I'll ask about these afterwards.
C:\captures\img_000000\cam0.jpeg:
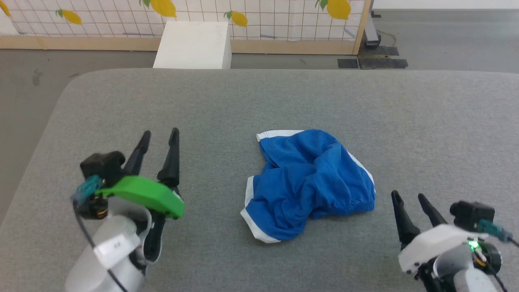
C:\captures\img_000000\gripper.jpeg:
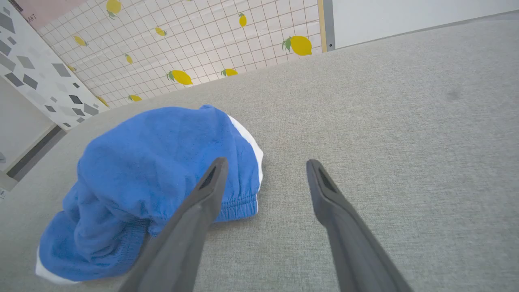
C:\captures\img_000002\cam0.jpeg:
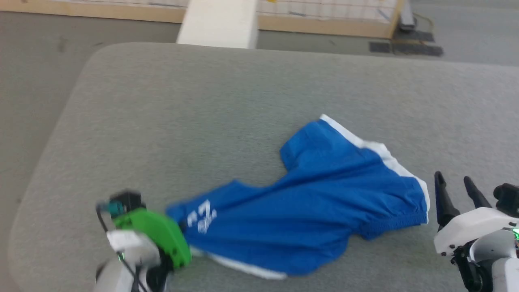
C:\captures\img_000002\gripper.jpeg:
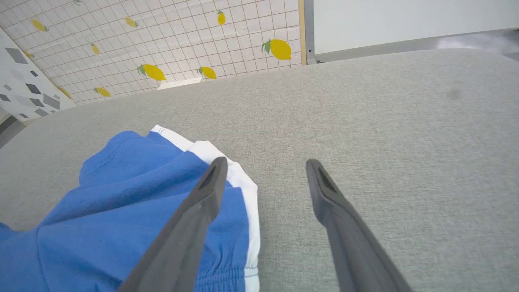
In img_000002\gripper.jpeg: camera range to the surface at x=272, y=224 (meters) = 0.18
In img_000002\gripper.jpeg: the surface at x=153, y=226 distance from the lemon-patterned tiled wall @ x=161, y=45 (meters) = 0.87
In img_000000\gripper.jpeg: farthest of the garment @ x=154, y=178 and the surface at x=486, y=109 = surface at x=486, y=109
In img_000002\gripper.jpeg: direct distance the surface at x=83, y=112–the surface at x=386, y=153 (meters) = 0.56
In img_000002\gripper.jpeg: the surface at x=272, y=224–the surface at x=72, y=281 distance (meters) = 0.16
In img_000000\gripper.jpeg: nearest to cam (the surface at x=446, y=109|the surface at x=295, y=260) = surface at x=295, y=260
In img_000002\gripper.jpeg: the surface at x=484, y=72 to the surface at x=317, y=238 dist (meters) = 0.34
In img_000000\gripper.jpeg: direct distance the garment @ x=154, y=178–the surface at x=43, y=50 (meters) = 1.34
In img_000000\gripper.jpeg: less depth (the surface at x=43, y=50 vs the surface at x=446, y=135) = surface at x=446, y=135
